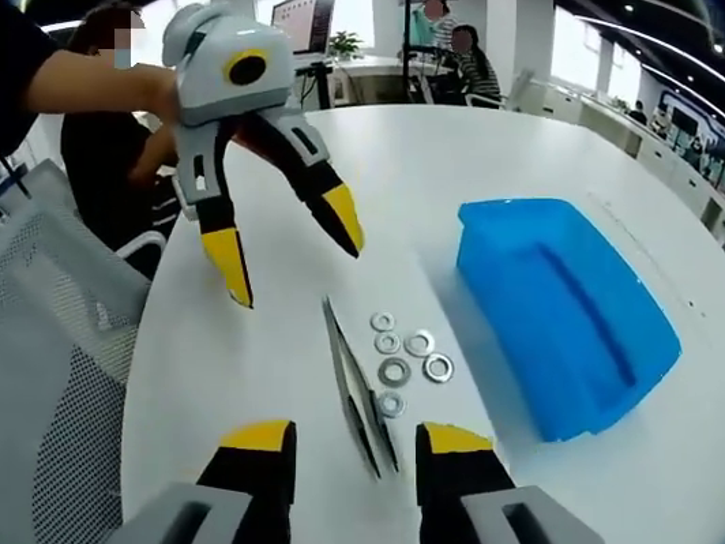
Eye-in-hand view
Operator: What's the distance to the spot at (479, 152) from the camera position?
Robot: Roughly 39.8 centimeters
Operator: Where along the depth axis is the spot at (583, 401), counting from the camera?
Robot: Roughly 9.3 centimeters
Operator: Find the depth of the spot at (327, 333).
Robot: Roughly 18.2 centimeters
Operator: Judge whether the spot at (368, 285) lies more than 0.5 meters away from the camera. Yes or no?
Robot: No
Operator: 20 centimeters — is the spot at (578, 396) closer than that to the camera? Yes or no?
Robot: Yes
